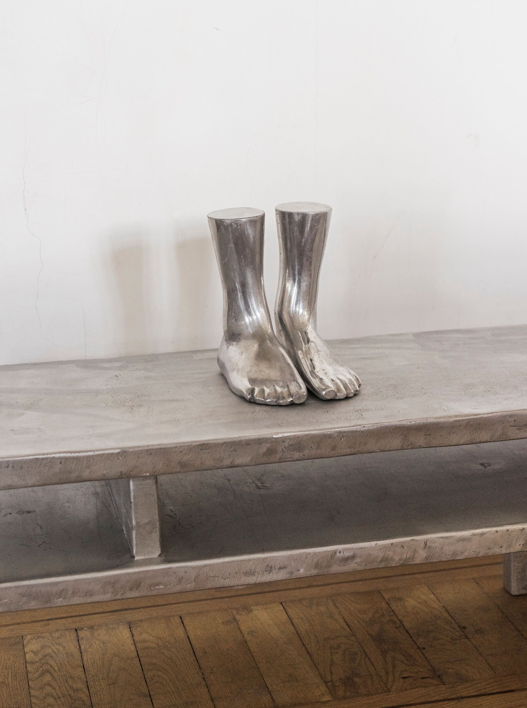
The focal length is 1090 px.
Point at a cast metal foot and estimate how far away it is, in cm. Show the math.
Position in the image: (303, 299)
Endpoints: (293, 203), (322, 398)
Apparent span = sqrt((322 - 293)^2 + (398 - 203)^2) = 197 px
Real span: about 30.4 cm
Distance = focal length * real span / apparent span = 1090 * 30.4 / 197 = 168.2 cm
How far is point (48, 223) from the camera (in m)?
1.826
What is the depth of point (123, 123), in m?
1.810
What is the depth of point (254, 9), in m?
1.814
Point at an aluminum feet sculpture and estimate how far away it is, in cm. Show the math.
Position in the image: (292, 308)
Endpoints: (259, 210), (289, 403)
Apparent span = sqrt((289 - 259)^2 + (403 - 210)^2) = 195 px
Real span: about 29.6 cm
Distance = focal length * real span / apparent span = 1090 * 29.6 / 195 = 165.5 cm
